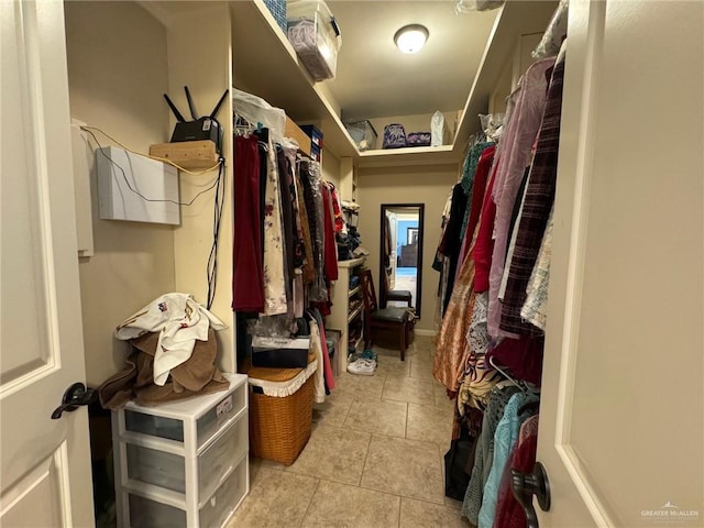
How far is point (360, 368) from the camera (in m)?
2.801
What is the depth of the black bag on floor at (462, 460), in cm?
140.4
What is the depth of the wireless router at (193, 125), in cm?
133.6
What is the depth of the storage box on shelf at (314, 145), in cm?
225.4
